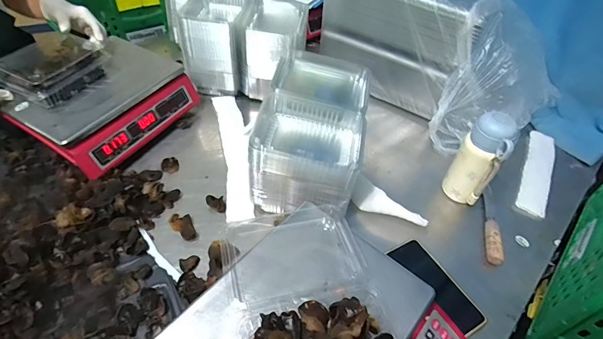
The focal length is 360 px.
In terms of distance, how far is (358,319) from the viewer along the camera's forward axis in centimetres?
39.4

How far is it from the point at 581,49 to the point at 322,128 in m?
0.705

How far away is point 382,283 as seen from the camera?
46.4 centimetres

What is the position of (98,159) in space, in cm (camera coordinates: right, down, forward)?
(-37.7, -1.9, 67.0)

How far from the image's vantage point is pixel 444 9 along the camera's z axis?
0.733 metres

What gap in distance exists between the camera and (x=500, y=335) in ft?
1.761

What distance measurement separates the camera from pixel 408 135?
86.5 cm

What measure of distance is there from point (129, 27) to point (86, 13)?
0.316 meters

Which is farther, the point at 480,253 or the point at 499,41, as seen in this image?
the point at 499,41

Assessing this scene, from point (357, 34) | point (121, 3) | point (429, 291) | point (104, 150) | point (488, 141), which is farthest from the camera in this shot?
point (121, 3)

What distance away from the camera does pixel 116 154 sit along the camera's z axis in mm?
699

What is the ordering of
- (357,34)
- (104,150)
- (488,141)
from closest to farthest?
(488,141) → (104,150) → (357,34)

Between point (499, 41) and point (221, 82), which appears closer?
point (499, 41)

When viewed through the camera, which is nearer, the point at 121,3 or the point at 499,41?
the point at 499,41

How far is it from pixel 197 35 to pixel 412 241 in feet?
2.045

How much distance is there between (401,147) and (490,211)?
23.7 centimetres

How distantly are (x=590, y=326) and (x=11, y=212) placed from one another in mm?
876

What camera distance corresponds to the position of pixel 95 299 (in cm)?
51.8

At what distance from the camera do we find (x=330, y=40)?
92.3 centimetres

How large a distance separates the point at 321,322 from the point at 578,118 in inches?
34.67

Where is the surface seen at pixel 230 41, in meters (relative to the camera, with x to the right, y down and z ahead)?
(-0.157, -0.284, 0.798)

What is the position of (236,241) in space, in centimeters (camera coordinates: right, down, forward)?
(-11.3, 12.5, 62.2)

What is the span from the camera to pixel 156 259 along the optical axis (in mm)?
588
